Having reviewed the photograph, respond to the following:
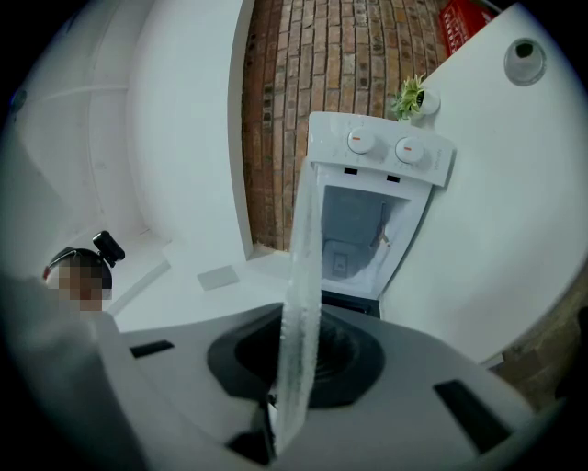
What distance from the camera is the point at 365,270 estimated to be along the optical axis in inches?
17.25

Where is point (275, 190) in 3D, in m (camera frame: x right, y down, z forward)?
(-0.112, -0.226, 0.690)

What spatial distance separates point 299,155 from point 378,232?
0.457m

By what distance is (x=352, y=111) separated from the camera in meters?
0.412

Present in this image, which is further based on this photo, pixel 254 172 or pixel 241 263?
pixel 241 263

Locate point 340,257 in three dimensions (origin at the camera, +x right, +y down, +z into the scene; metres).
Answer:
(0.176, 0.091, 0.544)

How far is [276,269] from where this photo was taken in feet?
2.482

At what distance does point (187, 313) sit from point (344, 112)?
4.108 feet

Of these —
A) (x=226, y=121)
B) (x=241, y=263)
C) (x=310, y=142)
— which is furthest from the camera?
(x=241, y=263)

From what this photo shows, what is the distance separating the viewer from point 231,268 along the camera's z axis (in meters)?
0.790

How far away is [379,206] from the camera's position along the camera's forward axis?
42.3cm

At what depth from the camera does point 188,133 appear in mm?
490

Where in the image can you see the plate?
(302,268)

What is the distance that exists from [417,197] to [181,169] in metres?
1.007

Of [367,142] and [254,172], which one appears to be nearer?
[367,142]

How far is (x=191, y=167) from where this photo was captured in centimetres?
58.0

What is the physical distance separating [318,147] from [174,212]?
3.624 feet

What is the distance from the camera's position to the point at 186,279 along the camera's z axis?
2.678ft
